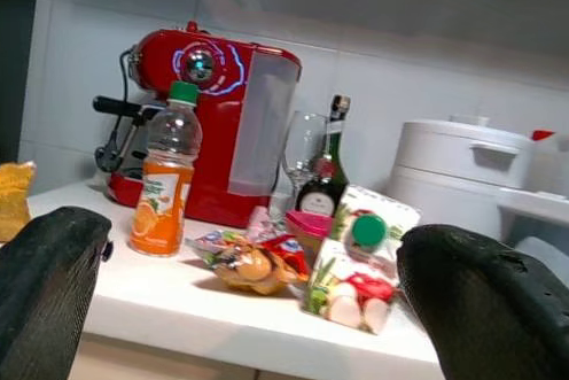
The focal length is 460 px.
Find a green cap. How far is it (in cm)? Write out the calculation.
Position in the image: (184, 92)
Endpoints: (169, 89), (196, 95)
Span in the image = √((196 - 169)² + (95 - 89)²) = 28 px
True span ≈ 3.0 cm
Depth = focal length × true span / span in the image = 460 × 3.0 / 28 = 49.3 cm
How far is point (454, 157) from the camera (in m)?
0.670
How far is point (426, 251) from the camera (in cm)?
9.2
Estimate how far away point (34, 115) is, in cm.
91.8
